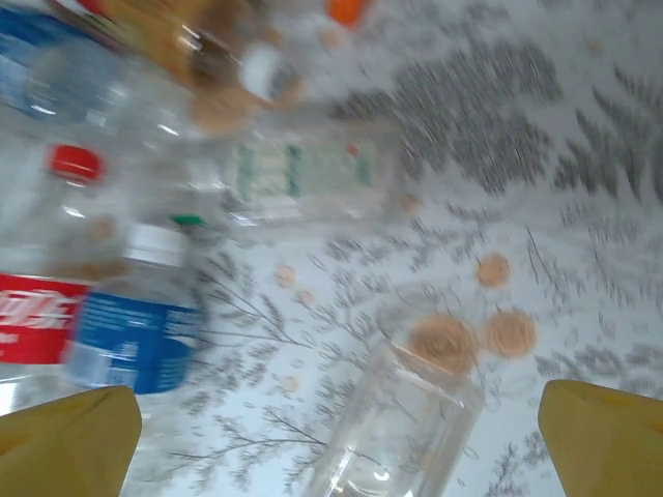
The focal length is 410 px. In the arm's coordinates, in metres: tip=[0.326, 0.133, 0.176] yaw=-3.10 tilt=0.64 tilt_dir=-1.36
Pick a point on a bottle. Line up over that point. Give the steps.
Bottle: at (135, 335)
Spot straight below the gripper: (370, 353)
Gap right in the image ~ -0.116 m
Gap up in the image ~ 0.014 m
Image right, in the arm's axes = (cos(yaw), sin(yaw)) = (cos(-3.10), sin(-3.10)) = (-0.999, -0.042)
Image up, in the arm's axes = (-sin(yaw), cos(yaw)) = (0.042, -0.999)
Move = gap right * image right + gap up * image up = -0.116 * (-0.999, -0.042) + 0.014 * (0.042, -0.999) = (0.116, -0.009) m
New position = tip + move = (0.326, 0.133) + (0.116, -0.009) = (0.442, 0.124) m
Distance to move = sqrt(0.116**2 + (-0.009)**2) = 0.116 m
Lined up to begin with (within 0.02 m)? 0.116 >= 0.02, so no
